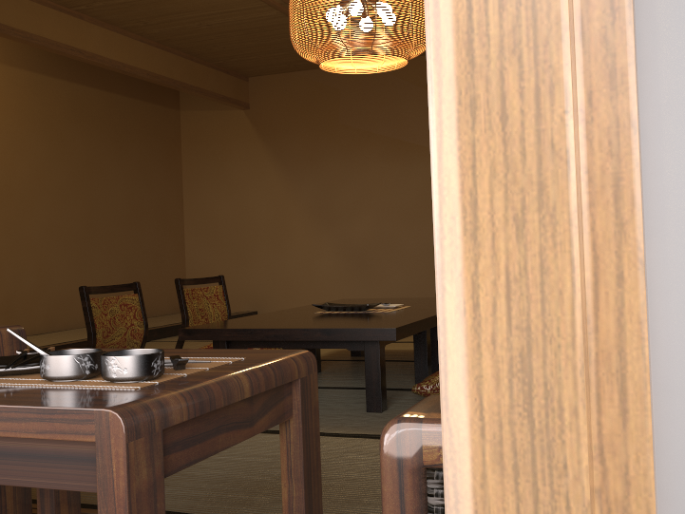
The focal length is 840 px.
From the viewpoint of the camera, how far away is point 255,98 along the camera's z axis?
8629 mm

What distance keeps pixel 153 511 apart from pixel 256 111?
25.9 ft

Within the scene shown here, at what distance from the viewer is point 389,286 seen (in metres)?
8.15

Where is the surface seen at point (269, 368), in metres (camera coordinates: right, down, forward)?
(-0.11, 0.17, 1.28)

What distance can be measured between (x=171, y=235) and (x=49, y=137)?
6.48ft

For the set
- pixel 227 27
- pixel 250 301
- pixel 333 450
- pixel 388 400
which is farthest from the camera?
pixel 250 301

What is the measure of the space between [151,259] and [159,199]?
2.09 feet

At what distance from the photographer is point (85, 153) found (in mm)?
7476

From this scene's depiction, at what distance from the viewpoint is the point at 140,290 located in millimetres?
4589

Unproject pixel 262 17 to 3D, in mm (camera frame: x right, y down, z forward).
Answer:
(-617, -1852, 6474)

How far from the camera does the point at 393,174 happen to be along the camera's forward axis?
26.6ft

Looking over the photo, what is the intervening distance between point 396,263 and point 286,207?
4.25 ft

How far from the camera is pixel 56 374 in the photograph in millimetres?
1140

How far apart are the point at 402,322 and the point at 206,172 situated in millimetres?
5671

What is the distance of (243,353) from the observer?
141cm

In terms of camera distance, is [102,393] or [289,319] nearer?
[102,393]

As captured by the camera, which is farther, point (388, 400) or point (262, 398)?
point (388, 400)

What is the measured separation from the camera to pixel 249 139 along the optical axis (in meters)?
8.66

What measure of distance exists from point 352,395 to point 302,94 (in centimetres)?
510

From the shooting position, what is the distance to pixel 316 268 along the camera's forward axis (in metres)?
8.42

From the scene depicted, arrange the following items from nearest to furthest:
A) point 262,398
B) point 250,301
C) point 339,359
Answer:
point 262,398
point 339,359
point 250,301

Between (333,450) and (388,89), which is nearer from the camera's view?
(333,450)

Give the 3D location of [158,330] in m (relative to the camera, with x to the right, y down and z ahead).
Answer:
(-1.52, 0.60, 6.98)
